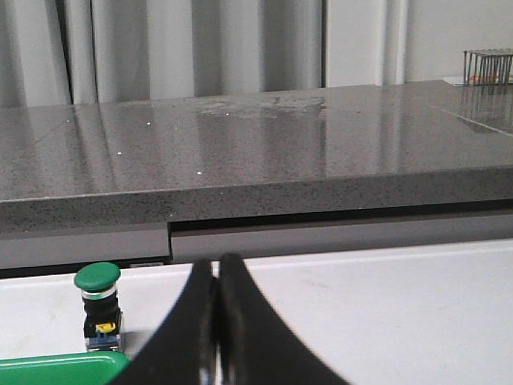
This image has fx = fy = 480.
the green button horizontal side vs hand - left
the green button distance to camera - 15.7 inches
